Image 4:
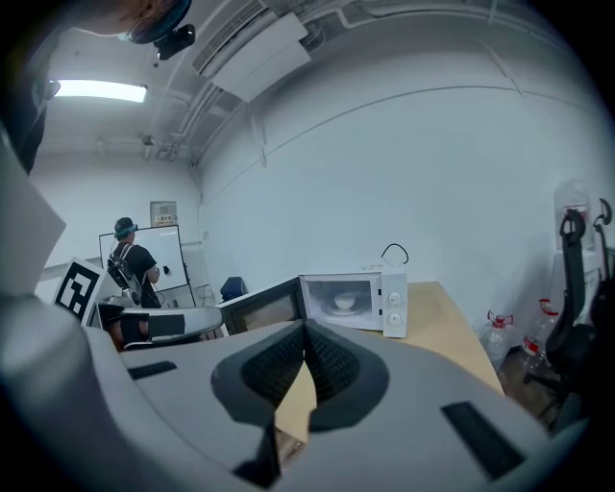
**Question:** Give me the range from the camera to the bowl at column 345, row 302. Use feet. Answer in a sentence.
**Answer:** That's 1.9 ft.

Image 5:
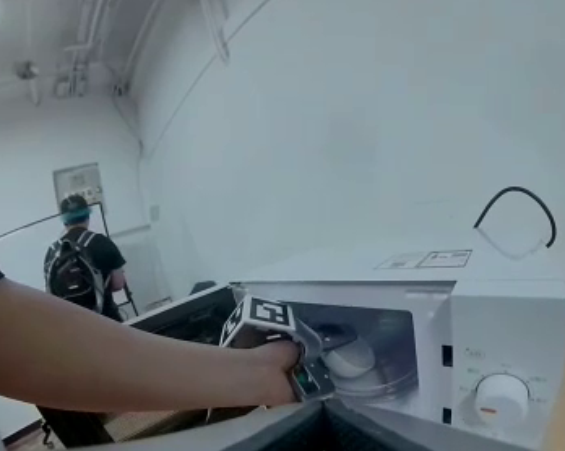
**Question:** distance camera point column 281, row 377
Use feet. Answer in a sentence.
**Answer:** It's 0.8 ft away.

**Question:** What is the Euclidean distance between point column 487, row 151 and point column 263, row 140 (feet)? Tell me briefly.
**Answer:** Roughly 2.8 ft.

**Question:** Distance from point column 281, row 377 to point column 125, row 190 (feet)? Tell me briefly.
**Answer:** roughly 8.7 ft

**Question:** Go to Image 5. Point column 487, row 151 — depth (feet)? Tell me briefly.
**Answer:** Roughly 1.6 ft from the viewpoint.

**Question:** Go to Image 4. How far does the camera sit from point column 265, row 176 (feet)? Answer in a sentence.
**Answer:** It's about 4.4 ft away.

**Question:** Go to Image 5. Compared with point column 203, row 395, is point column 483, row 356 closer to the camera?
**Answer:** Yes

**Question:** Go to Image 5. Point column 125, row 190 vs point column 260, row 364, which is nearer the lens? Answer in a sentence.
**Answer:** That's point column 260, row 364.

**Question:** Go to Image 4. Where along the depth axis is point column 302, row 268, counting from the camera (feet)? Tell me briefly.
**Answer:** Close to 4.1 ft.

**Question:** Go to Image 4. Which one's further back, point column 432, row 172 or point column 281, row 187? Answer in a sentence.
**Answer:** Point column 281, row 187 is deeper.

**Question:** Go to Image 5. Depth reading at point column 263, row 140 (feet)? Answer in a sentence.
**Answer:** That's 3.5 ft.

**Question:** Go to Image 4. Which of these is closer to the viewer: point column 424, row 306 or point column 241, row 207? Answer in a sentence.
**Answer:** Point column 424, row 306 sits closer.

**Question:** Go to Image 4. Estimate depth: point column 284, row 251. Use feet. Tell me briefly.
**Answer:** Somewhere near 4.3 ft.

